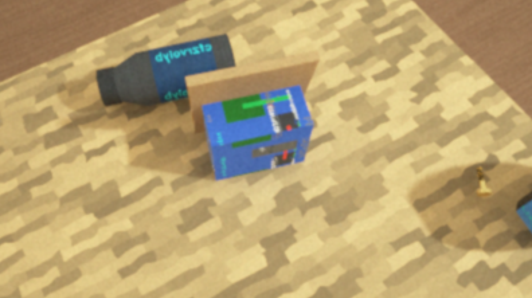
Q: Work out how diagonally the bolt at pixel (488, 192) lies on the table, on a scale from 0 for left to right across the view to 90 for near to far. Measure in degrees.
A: 89
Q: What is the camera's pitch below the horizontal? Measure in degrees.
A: 64
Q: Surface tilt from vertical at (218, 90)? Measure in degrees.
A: 10
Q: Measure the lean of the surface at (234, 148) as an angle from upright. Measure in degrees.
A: 1
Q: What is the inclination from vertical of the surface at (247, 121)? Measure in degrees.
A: 90
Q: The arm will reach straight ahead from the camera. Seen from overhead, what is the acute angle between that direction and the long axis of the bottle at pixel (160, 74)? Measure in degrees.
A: 69
